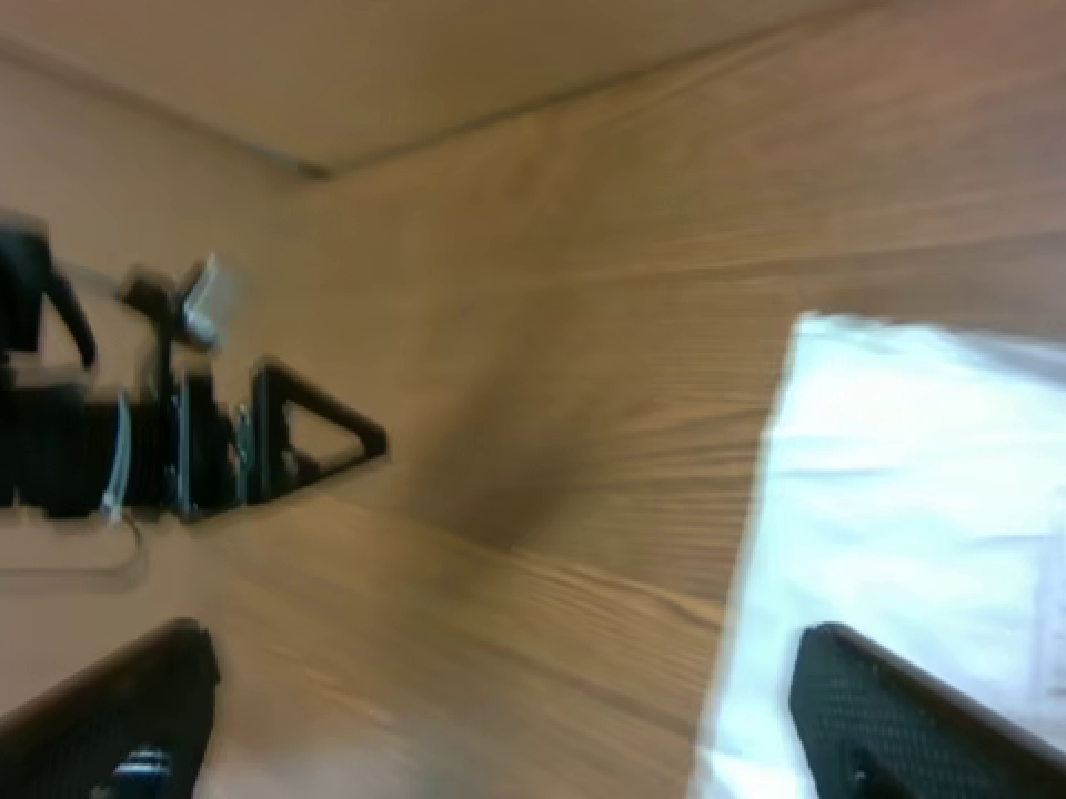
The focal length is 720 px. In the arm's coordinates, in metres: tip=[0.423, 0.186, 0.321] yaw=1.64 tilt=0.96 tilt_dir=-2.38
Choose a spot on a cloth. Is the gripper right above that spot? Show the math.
Cloth: pixel (987, 522)
Spot straight below the gripper: (981, 607)
Error right in the image ≈ 0.007 m
Error up in the image ≈ 0.037 m
Image right, in the arm's axes = (cos(yaw), sin(yaw)) = (cos(1.64), sin(1.64)) = (-0.069, 0.998)
Image up, in the arm's axes = (-sin(yaw), cos(yaw)) = (-0.998, -0.069)
Move = error right × image right + error up × image up = 0.007 × (-0.069, 0.998) + 0.037 × (-0.998, -0.069) = (-0.037, 0.004) m
Target = tip + move = (0.423, 0.186) + (-0.037, 0.004) = (0.386, 0.190) m
Distance to move = √((-0.037)² + 0.004²) = 0.037 m
Lined up (within 0.02 m)? 0.037 ≥ 0.02, so no
